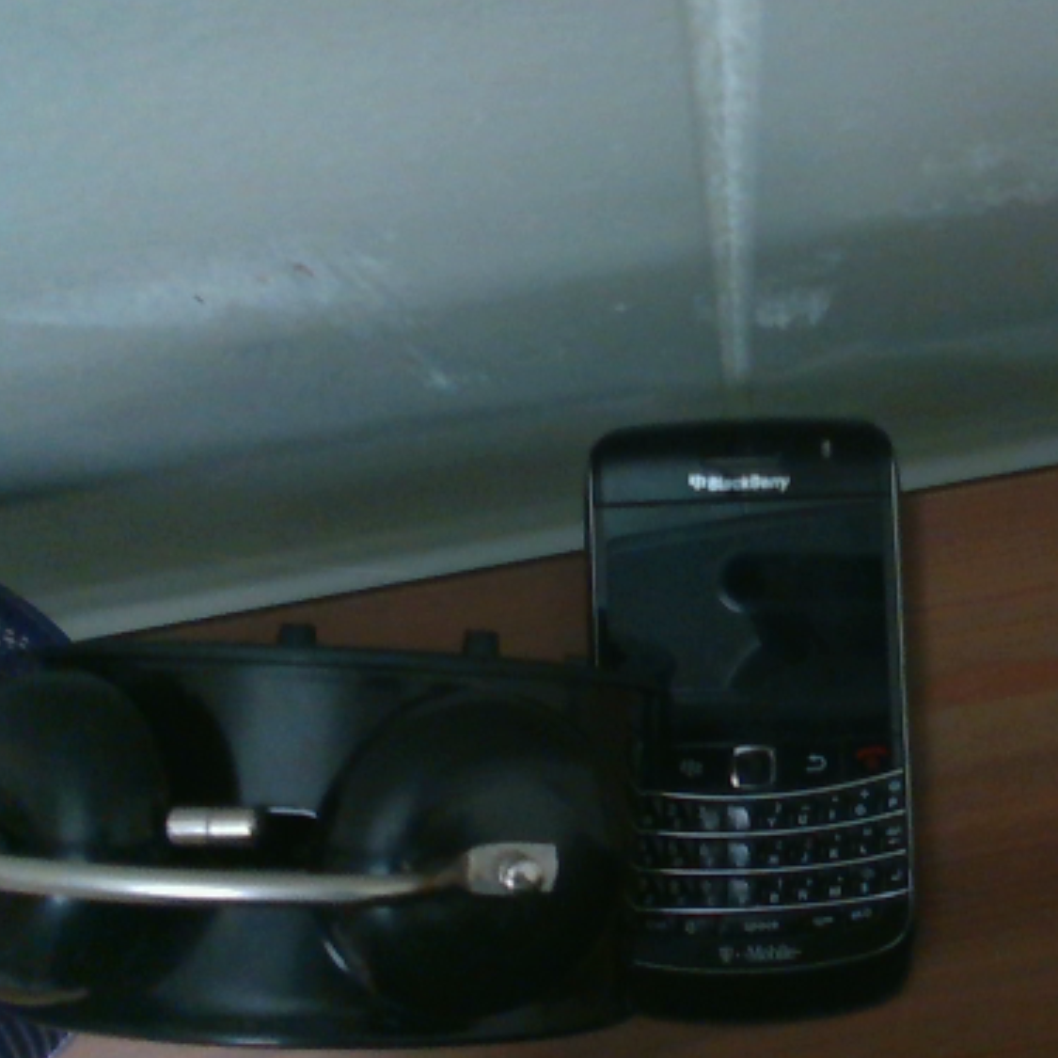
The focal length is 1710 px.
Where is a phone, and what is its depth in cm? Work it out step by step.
Position in the image: (740, 534)
Edges: (737, 420), (766, 1015)
Size in pixels = √((766 − 737)² + (1015 − 420)²) = 596 px
Actual size ≈ 11.1 cm
Distance = focal length × actual size ÷ size in pixels = 1710 × 11.1 ÷ 596 = 31.8 cm
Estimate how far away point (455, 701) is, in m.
0.228
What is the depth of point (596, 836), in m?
0.226
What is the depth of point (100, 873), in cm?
19.4
